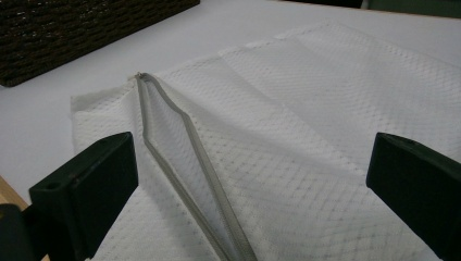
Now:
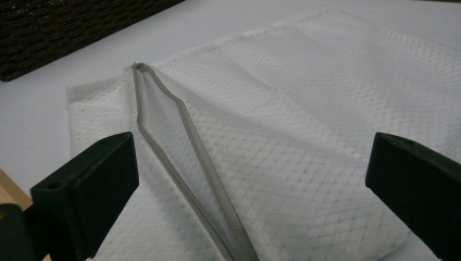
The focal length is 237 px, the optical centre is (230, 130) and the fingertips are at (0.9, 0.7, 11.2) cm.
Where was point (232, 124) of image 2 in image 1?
[237, 139]
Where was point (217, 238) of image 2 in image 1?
[224, 256]
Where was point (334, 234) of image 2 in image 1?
[340, 254]
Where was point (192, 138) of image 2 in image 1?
[198, 153]
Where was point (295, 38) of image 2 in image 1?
[297, 51]
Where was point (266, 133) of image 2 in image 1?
[271, 148]
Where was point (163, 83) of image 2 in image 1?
[168, 95]
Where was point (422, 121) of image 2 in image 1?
[423, 138]
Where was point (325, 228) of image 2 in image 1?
[331, 248]
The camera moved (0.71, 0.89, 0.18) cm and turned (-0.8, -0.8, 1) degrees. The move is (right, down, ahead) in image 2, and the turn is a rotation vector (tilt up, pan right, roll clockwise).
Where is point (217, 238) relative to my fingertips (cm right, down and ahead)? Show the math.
In image 1: (224, 256)
Lens distortion: small
Without the rotation = (224, 256) rotated by (0.8, 0.8, -1) degrees = (229, 252)
Disparity in y = 252 - 238 = 14 px
Pixels from centre = 252 - 130 = 122 px
Depth = (focal length * move down - pixels from centre * move ahead) / disparity = (237 * 0.89 - 122 * 0.18) / 14 = (210.93 - 21.96) / 14 = 188.97 / 14 = 13.5 cm
Right of the camera = (x - centre x) * depth / focal length = (217 - 230) * 13.5 / 237 = -0.7 cm
Down from the camera = (y - centre y) * depth / focal length = (238 - 130) * 13.5 / 237 = 6.2 cm
Offset = (right, down, depth) - fingertips = (-0.7, 6.2, 13.5) - (0.9, 0.7, 11.2) = (-1.6, 5.5, 2.3) cm
Between the fingers? no
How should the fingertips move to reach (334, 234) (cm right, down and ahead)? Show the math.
In image 1: (340, 254)
Lens distortion: small
Without the rotation = (340, 254) rotated by (0.8, 0.8, -1) degrees = (345, 249)
Disparity in y = 249 - 234 = 15 px
Pixels from centre = 249 - 130 = 119 px
Depth = (focal length * move down - pixels from centre * move ahead) / disparity = (237 * 0.89 - 119 * 0.18) / 15 = (210.93 - 21.42) / 15 = 189.51 / 15 = 12.6 cm
Right of the camera = (x - centre x) * depth / focal length = (334 - 230) * 12.6 / 237 = 5.5 cm
Down from the camera = (y - centre y) * depth / focal length = (234 - 130) * 12.6 / 237 = 5.5 cm
Offset = (right, down, depth) - fingertips = (5.5, 5.5, 12.6) - (0.9, 0.7, 11.2) = (4.6, 4.8, 1.4) cm
Between the fingers? no
